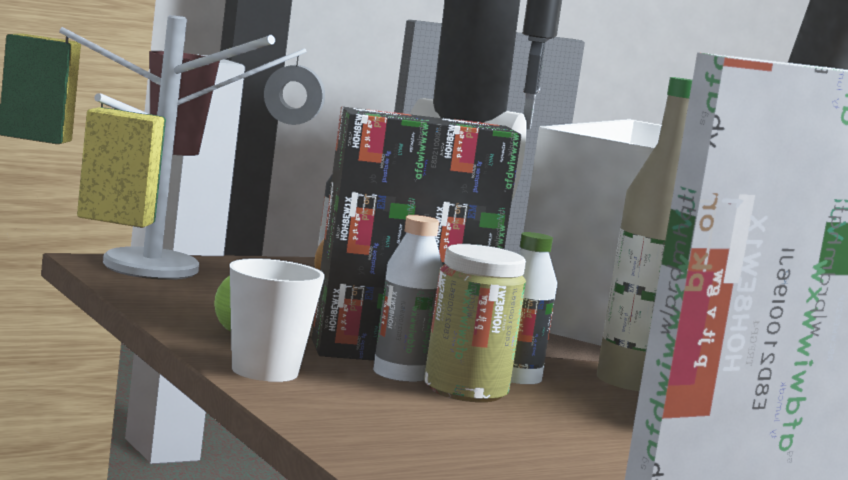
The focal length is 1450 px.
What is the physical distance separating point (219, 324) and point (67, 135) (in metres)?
0.350

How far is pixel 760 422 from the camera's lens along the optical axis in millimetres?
774

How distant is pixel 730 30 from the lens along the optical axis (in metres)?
4.974

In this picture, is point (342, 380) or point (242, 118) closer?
point (342, 380)

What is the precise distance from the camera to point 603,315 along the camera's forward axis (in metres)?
1.552

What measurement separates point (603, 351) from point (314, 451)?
41.6 centimetres

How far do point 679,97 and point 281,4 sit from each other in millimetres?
2717

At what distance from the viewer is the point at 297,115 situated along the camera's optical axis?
1.669m

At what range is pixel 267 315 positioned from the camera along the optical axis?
124.3 cm

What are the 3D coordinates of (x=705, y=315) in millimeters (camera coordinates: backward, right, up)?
(-735, 143, -38)

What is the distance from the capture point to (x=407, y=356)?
51.90 inches

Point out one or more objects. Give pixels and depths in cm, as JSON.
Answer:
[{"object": "bottle", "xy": [409, 303], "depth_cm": 130.9}, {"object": "box", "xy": [392, 189], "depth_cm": 134.5}]

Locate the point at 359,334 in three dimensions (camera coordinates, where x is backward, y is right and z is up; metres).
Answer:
(-1.367, -0.061, -0.089)

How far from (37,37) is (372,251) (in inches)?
20.41

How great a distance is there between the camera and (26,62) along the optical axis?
1607mm

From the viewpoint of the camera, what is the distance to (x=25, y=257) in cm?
294.2

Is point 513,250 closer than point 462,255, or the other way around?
point 462,255

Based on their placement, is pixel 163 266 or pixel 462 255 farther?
pixel 163 266
